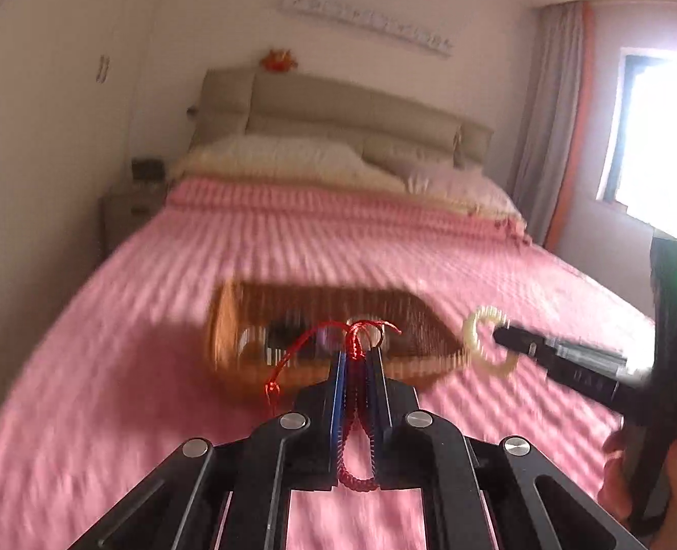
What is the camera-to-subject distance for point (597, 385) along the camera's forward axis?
0.112 meters

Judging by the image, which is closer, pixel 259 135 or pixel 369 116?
pixel 259 135

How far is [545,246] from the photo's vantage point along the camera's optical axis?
6.146 feet

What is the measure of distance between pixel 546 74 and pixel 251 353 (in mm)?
2698

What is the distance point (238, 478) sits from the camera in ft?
0.186

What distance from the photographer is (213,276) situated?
1.699ft

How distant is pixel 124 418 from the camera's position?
0.742ft

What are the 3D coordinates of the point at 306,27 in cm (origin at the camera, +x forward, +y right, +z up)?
(147.4, -21.9, 150.1)

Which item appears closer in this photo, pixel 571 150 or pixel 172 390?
pixel 172 390

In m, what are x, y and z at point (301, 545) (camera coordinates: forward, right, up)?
(0.165, -0.031, -0.196)

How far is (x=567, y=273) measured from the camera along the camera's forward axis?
1032mm

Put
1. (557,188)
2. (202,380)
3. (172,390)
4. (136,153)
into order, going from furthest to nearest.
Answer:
(557,188)
(136,153)
(202,380)
(172,390)

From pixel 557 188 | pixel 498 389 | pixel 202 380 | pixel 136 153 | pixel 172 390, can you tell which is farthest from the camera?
pixel 557 188

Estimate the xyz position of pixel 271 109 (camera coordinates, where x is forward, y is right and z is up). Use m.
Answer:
(1.525, -0.378, 0.900)

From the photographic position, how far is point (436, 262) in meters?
0.799

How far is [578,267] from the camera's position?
65.65 inches

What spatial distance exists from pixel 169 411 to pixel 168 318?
6.42 inches

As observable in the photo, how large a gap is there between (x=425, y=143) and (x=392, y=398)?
1.979 meters

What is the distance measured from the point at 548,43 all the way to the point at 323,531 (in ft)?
9.822

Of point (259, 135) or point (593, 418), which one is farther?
point (259, 135)

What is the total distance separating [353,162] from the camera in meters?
1.287

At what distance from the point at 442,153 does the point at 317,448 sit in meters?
2.068

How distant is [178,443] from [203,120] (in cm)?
173.3
